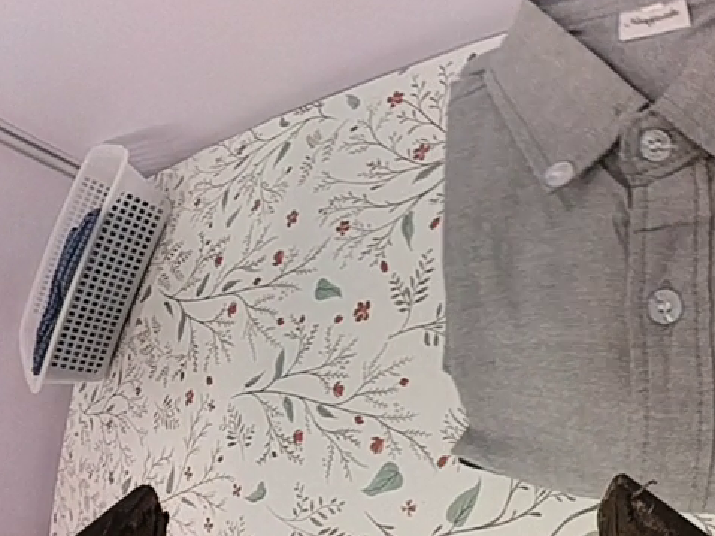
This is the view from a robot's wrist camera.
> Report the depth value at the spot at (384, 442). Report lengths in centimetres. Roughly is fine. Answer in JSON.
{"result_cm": 32}
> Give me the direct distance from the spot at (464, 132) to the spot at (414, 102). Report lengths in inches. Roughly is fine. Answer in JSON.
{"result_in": 8}
